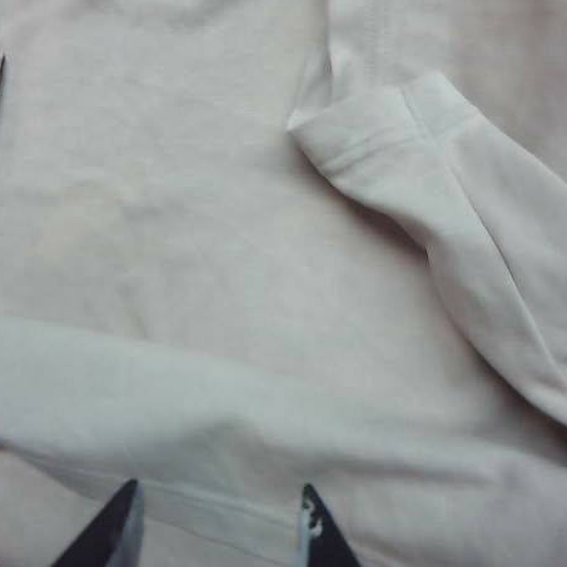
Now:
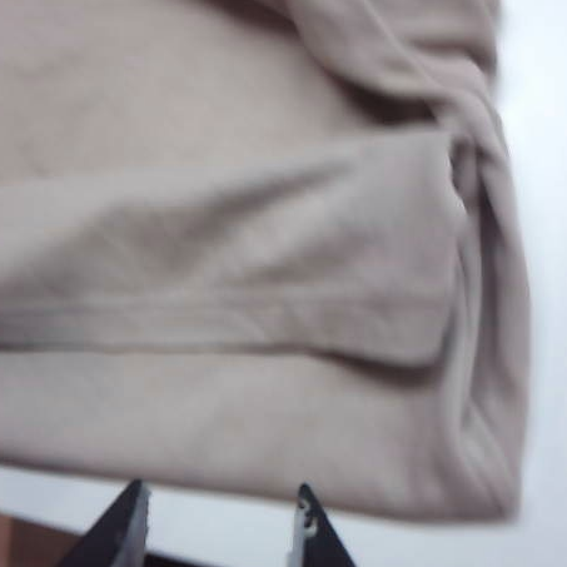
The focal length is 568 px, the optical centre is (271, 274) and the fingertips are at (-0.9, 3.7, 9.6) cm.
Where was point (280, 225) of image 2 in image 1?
[399, 505]
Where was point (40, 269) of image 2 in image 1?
[139, 454]
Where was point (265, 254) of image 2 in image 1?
[377, 523]
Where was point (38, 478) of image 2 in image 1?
out of view
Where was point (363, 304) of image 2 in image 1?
out of view
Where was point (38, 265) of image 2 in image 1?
[137, 451]
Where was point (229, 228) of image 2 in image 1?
[340, 478]
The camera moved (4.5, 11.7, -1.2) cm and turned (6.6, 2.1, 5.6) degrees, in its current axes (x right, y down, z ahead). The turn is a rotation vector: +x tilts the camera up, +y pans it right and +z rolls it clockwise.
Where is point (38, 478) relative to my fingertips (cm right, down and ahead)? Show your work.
In image 1: out of view, so can't triangulate
Depth by eye ≈ 27.8 cm
Right of the camera = (x − centre x) × depth ÷ focal length = (38 − 271) × 27.8 ÷ 568 = -11.4 cm
Down from the camera = (y − centre y) × depth ÷ focal length = (478 − 274) × 27.8 ÷ 568 = 10.0 cm
Offset = (right, down, depth) − fingertips = (-11.4, 10.0, 27.8) − (-0.9, 3.7, 9.6) = (-10.5, 6.3, 18.2) cm
Is that point where the fingertips would close? no
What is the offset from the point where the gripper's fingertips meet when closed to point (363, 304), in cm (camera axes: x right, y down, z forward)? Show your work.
In image 1: out of view, so can't triangulate
Depth by eye ≈ 20.1 cm
Right of the camera = (x − centre x) × depth ÷ focal length = (363 − 271) × 20.1 ÷ 568 = 3.3 cm
Down from the camera = (y − centre y) × depth ÷ focal length = (304 − 274) × 20.1 ÷ 568 = 1.1 cm
Offset = (right, down, depth) − fingertips = (3.3, 1.1, 20.1) − (-0.9, 3.7, 9.6) = (4.2, -2.6, 10.5) cm
Is that point where the fingertips would close? no
